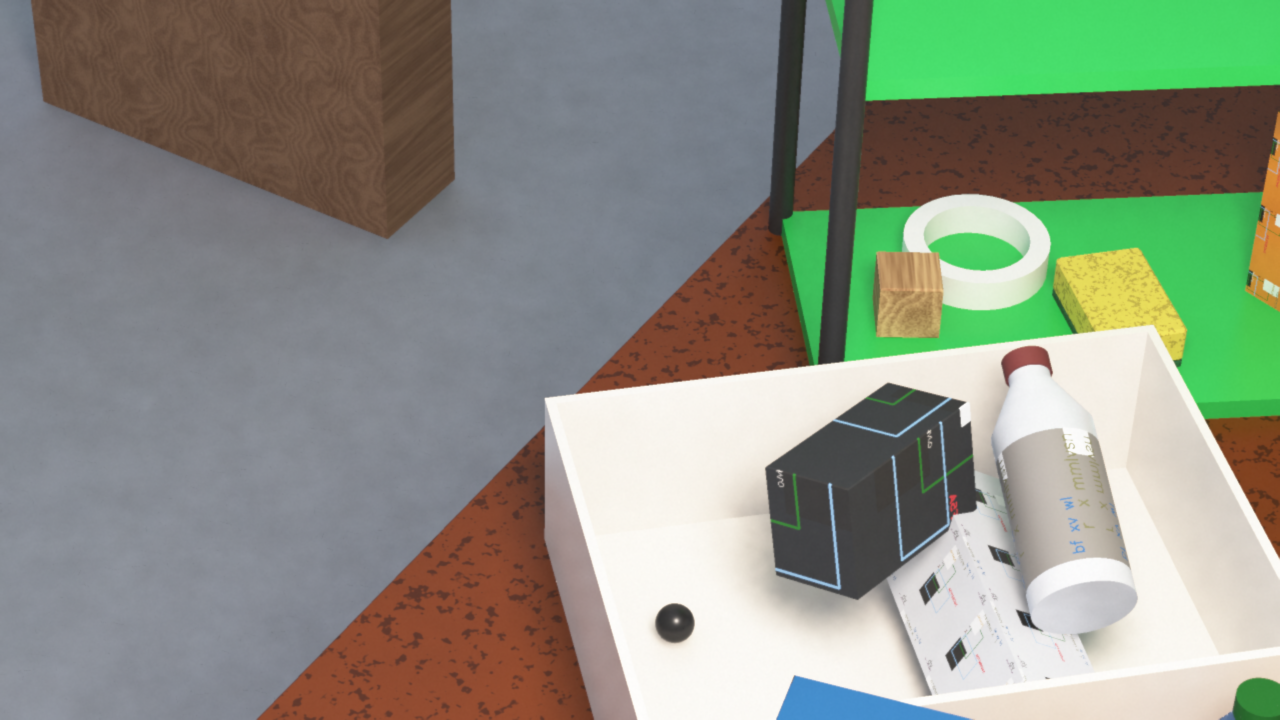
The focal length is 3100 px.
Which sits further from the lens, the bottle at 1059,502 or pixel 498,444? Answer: pixel 498,444
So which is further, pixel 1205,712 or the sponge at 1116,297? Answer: sponge at 1116,297
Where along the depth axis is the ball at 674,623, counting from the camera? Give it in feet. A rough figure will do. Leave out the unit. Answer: 6
